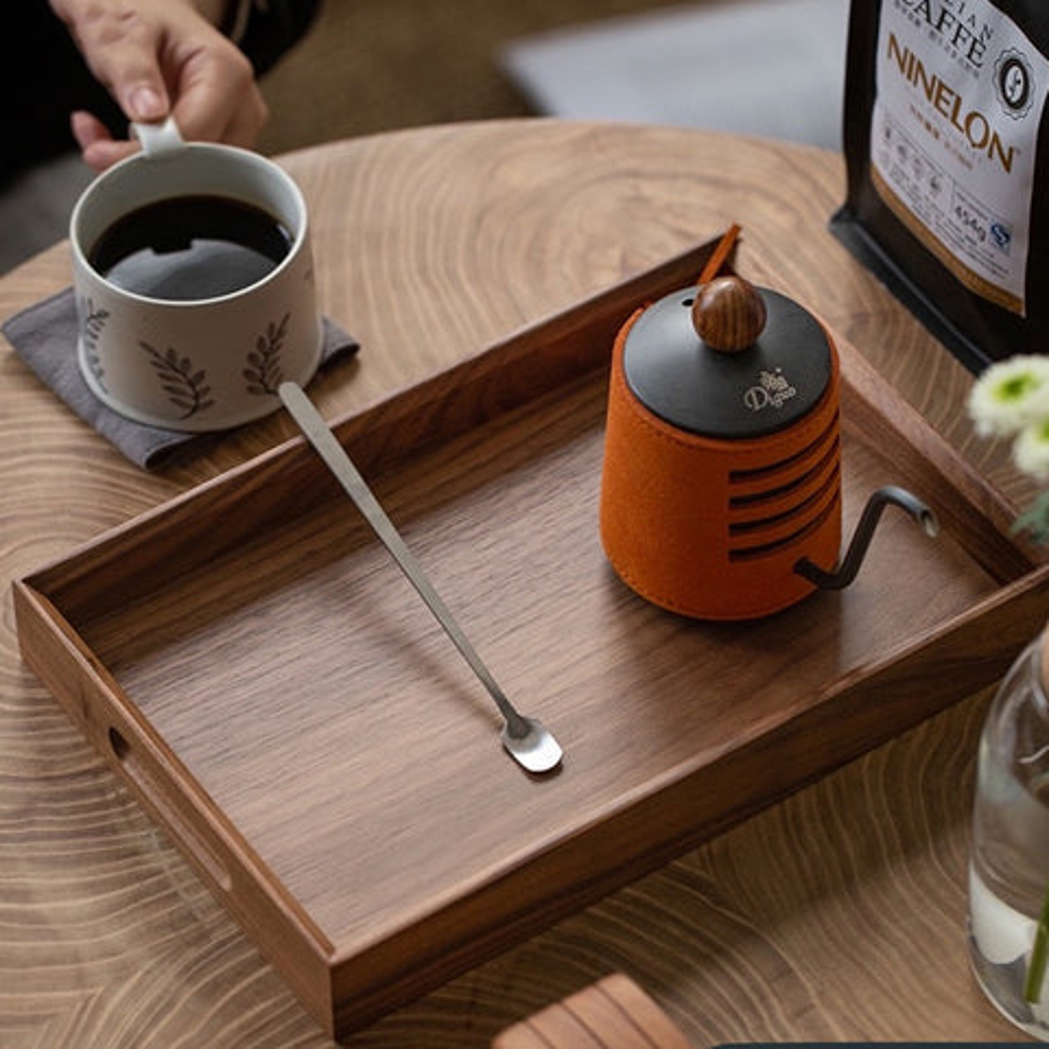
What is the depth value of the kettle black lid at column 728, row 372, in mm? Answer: 1050
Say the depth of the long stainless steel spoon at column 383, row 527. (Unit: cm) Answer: 112.7
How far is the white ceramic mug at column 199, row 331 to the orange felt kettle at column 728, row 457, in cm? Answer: 22.1
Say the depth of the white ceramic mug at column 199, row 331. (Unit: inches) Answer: 45.1
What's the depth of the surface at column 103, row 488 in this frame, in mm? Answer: 1189
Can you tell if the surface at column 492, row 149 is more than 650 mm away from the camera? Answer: yes
